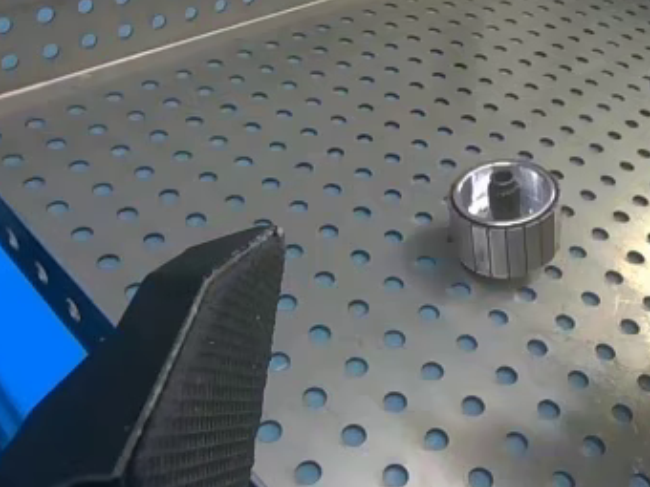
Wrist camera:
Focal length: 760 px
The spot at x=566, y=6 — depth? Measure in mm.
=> About 384 mm
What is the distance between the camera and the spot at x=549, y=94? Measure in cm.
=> About 31.6 cm
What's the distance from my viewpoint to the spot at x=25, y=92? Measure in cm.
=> About 28.7 cm
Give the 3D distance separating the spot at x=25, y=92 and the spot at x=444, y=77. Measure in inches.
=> About 6.5 in
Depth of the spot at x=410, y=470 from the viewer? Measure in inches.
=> About 7.4 in
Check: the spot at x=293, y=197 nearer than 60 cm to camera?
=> Yes
